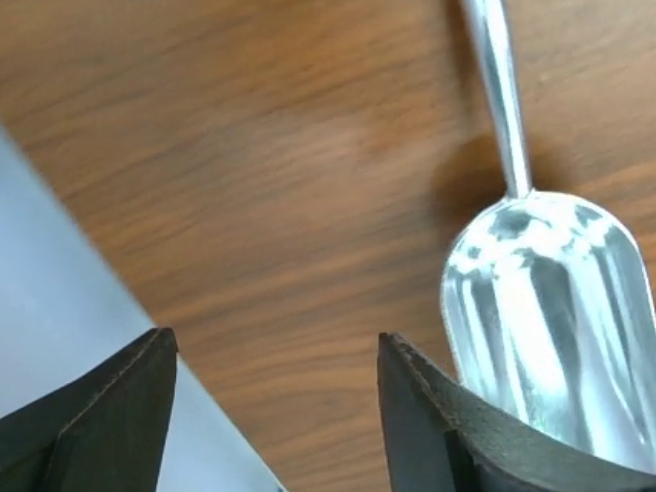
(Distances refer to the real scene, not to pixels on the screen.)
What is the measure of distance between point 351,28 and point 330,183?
2.01 inches

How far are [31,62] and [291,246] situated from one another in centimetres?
10.1

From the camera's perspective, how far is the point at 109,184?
0.197m

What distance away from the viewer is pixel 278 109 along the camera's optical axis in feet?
0.591

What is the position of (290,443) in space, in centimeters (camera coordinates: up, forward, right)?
(-9.5, 28.9, -1.8)

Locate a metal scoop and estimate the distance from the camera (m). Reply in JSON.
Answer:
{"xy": [552, 314], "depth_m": 0.203}

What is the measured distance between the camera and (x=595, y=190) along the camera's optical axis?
0.647 feet

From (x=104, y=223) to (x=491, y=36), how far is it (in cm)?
13.9

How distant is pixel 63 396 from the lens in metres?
0.095

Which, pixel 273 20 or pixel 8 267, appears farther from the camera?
pixel 8 267

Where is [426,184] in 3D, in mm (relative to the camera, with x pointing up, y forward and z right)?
(20, 196, 32)

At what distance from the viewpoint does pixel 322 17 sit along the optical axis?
16.3 centimetres

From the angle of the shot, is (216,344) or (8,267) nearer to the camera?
(8,267)

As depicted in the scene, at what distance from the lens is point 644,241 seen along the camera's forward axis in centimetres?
21.0

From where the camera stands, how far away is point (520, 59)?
0.557ft

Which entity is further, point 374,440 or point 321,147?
point 374,440

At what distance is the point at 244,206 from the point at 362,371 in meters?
0.095

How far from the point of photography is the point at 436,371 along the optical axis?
4.41 inches
